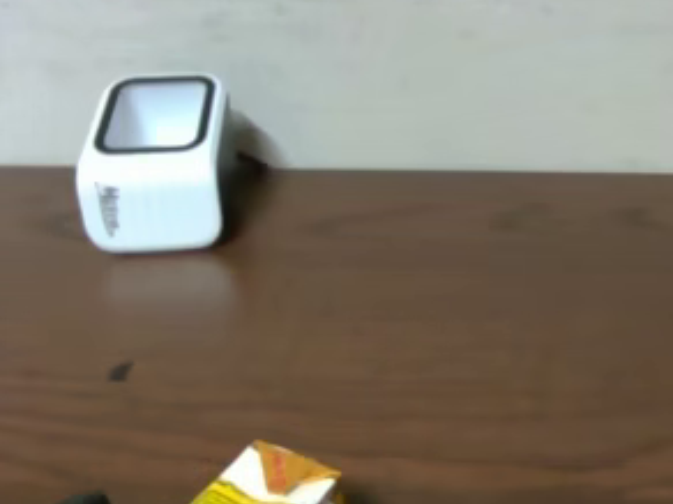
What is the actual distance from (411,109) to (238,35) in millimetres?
141

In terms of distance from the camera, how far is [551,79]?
56.1cm

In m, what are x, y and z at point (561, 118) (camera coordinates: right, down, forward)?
(0.178, -0.106, 0.574)

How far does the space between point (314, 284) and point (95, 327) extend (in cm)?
12.5

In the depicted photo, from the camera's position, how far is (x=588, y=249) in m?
0.477

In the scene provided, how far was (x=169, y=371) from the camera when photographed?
40.9 centimetres

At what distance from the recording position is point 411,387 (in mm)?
373

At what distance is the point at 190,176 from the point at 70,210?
148 mm

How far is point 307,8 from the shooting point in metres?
0.577

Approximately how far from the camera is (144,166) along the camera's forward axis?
1.647 ft

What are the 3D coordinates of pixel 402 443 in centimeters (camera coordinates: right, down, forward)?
(3.1, 8.7, 33.9)

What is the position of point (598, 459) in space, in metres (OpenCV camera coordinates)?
(0.115, 0.092, 0.313)

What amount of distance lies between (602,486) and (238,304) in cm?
24.2

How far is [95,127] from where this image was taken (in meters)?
0.536

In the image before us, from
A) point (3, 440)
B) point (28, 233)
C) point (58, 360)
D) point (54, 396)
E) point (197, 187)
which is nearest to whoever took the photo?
point (3, 440)

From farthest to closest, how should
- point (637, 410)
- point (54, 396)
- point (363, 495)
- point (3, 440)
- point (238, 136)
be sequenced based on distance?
point (238, 136) → point (54, 396) → point (3, 440) → point (637, 410) → point (363, 495)

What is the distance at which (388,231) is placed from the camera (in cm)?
52.7

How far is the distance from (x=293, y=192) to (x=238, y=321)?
17.6 centimetres

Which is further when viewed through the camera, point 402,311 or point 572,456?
point 402,311

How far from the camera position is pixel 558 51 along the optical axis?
0.550 metres

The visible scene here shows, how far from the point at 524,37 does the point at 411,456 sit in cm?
35.2

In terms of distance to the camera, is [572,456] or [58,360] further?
[58,360]

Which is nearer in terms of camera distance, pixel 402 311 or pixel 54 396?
pixel 54 396
